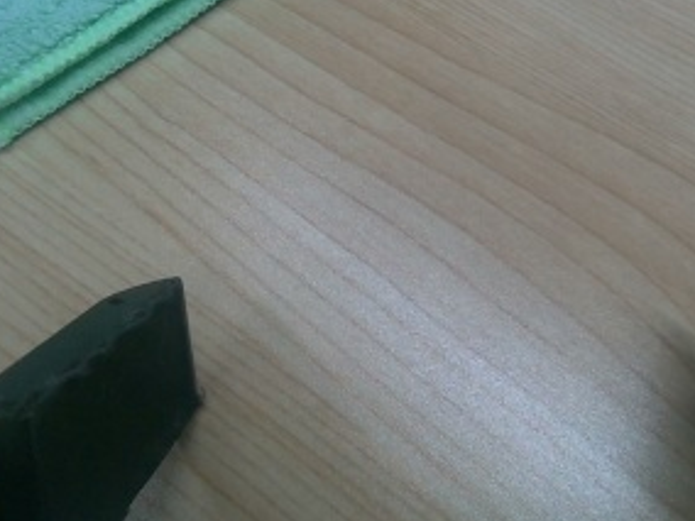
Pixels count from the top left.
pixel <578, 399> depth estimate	0.091 m
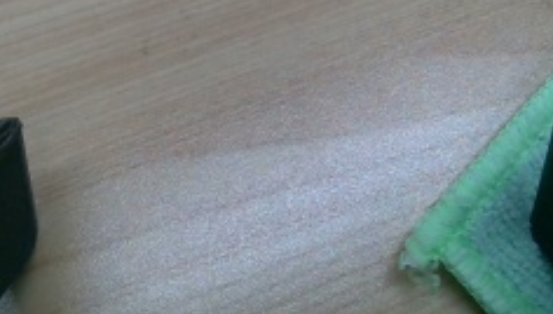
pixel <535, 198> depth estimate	0.088 m
